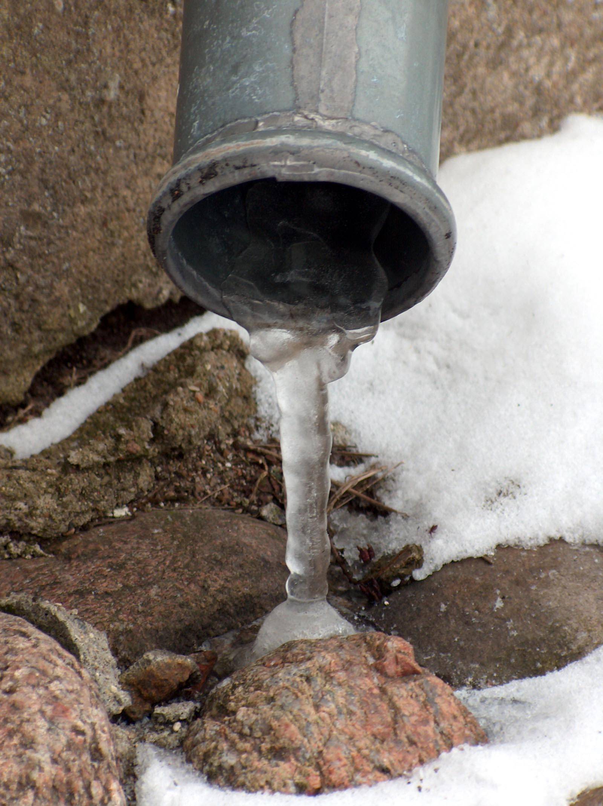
i need the depth for the pipe rim at x=300, y=167
[centimetres] Digits only.
37
How far from the camera would you say the ice inside pipe at x=305, y=351 is? [centimetres] Digits only.
46
Depth reading at the pink granite rock at x=326, y=717? [centimetres] Digits only.
37
How far is the point at x=32, y=498 from me, looking through this camera? [centimetres] Digits only.
49
Judge whether the point at x=231, y=305 lies more than 20 centimetres away from the camera. (yes/no)
Yes
How far is the pink granite rock at x=326, y=717 away from the ice inside pipe at x=305, y=351? [centimetres] Digits only.
15
